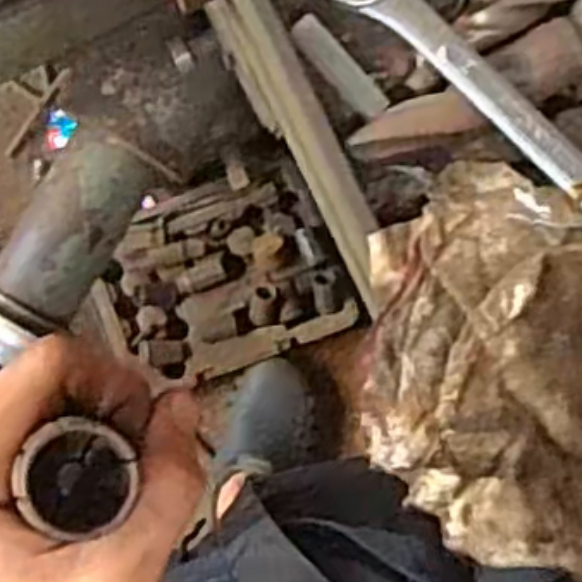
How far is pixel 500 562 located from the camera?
1.554 ft

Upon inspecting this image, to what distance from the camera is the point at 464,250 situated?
1.494 ft

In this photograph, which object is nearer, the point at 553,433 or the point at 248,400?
the point at 553,433

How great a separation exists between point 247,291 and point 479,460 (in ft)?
2.97

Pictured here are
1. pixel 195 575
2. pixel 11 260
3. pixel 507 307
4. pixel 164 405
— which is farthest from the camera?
pixel 11 260

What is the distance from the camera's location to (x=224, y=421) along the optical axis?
137.5 centimetres

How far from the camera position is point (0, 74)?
677 mm

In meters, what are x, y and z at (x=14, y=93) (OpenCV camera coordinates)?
(-0.370, -0.262, 1.381)

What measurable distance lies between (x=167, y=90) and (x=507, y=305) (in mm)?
347

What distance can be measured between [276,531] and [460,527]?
8.9 cm

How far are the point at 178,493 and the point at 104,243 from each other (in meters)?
0.49

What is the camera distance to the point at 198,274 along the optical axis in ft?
4.40

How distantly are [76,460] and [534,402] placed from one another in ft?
0.80

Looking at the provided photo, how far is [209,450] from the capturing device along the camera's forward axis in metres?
1.37

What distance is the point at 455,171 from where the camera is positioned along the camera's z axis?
48.6 cm

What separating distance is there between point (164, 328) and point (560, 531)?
36.31 inches

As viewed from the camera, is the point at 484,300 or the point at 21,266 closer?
the point at 484,300

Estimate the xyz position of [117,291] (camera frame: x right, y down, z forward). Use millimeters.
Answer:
(-223, 2, 1319)

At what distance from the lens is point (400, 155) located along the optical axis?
478mm

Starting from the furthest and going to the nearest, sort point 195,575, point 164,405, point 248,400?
point 248,400, point 195,575, point 164,405

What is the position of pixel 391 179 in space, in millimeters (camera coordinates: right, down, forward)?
(46, -50, 481)

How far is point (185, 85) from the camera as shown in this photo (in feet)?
2.34
